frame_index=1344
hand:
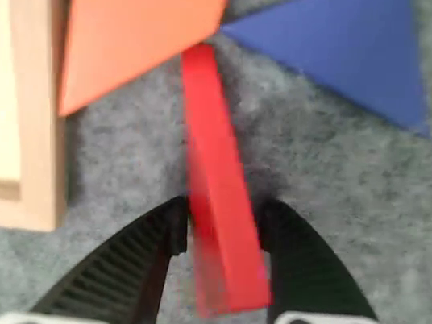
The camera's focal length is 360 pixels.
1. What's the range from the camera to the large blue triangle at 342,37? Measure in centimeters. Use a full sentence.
The large blue triangle at 342,37 appears at a camera distance of 8.9cm.
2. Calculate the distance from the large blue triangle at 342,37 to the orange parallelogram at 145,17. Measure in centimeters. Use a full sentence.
Between the large blue triangle at 342,37 and the orange parallelogram at 145,17, the distance is 4.9cm.
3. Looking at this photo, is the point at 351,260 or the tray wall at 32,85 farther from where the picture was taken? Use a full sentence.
Measured from the camera, the farther of the point at 351,260 and the tray wall at 32,85 is the point at 351,260.
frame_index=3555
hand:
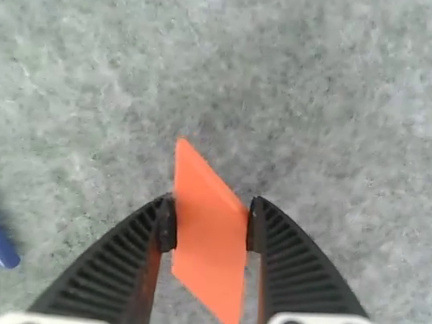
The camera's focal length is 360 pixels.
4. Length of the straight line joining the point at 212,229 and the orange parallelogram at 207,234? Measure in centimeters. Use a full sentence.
The segment joining the point at 212,229 and the orange parallelogram at 207,234 has a length of 0.3cm.
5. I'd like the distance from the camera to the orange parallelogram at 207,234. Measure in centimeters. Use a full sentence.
The orange parallelogram at 207,234 appears at a camera distance of 13.0cm.
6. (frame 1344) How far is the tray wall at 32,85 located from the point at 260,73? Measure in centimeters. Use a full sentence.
The segment joining the tray wall at 32,85 and the point at 260,73 has a length of 6.2cm.
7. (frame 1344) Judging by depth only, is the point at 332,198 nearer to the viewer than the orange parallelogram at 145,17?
nope
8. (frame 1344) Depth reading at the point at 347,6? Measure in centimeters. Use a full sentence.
The point at 347,6 is at a depth of 8.7cm.
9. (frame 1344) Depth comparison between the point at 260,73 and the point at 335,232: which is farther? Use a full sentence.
When the point at 260,73 and the point at 335,232 are compared by camera distance, the farther is the point at 335,232.
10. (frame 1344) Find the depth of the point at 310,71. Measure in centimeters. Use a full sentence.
From where the picture was taken, the point at 310,71 is about 9.2cm away.
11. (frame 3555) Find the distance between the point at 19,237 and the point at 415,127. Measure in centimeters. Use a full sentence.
Measured point to point, the point at 19,237 and the point at 415,127 are 16.5cm apart.
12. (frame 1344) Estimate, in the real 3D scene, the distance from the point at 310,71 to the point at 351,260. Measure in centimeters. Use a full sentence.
The 3D distance between the point at 310,71 and the point at 351,260 comes to 7.2cm.
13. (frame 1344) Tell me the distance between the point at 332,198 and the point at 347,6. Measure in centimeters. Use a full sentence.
Taking depth into account, the point at 332,198 and the point at 347,6 are 5.9cm apart.
